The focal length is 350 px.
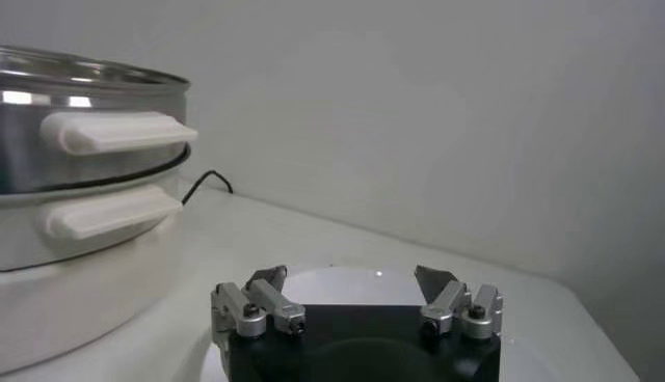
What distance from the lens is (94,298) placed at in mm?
274

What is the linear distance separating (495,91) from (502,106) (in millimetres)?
24

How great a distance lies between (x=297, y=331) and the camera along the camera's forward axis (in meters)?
0.146

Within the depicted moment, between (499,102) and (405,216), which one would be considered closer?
(499,102)

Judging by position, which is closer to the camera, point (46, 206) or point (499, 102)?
point (46, 206)

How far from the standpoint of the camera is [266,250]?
1.634ft

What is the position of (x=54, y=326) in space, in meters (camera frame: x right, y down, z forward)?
(-0.211, 0.098, 0.256)

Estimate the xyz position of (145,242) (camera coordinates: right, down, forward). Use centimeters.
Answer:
(-17.1, 4.3, 30.8)

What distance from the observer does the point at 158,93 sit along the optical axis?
0.884 ft

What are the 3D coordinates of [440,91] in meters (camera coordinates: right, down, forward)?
(0.161, -0.160, 0.535)

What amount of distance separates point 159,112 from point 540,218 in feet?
1.802

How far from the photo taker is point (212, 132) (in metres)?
0.669

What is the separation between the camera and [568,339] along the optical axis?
16.36 inches

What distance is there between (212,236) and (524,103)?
0.502 metres

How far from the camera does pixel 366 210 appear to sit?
0.626 m

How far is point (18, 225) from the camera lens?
21.8 centimetres

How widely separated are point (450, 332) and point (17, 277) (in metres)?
0.274

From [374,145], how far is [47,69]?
1.476 feet

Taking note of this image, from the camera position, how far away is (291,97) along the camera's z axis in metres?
0.606

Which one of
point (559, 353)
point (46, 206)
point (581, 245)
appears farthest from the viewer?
point (581, 245)

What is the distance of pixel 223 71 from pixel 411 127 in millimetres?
356

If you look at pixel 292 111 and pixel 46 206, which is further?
pixel 292 111

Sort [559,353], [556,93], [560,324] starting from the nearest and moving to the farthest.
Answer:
[559,353]
[560,324]
[556,93]
